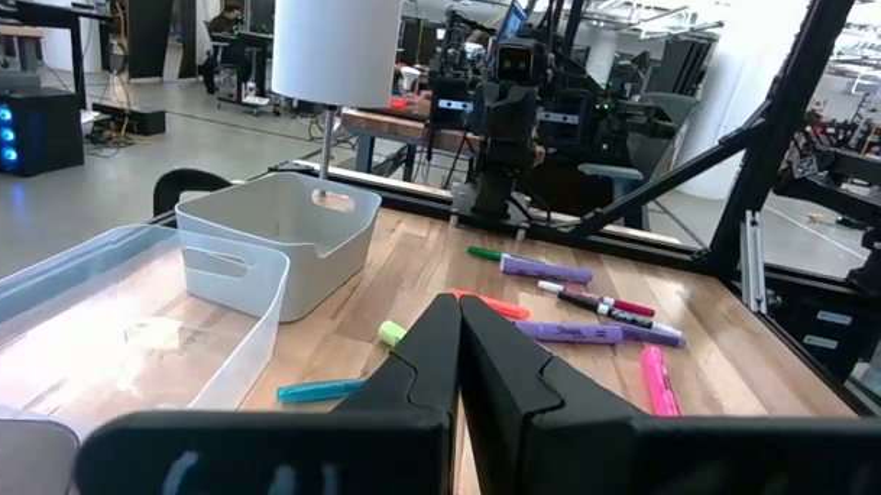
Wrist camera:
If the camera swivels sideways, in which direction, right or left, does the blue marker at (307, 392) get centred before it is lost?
Left.
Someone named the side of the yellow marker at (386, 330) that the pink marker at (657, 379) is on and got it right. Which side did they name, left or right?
Right.
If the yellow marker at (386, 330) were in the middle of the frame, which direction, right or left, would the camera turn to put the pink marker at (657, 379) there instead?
Right.
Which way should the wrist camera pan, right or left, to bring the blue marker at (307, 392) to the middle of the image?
Left.
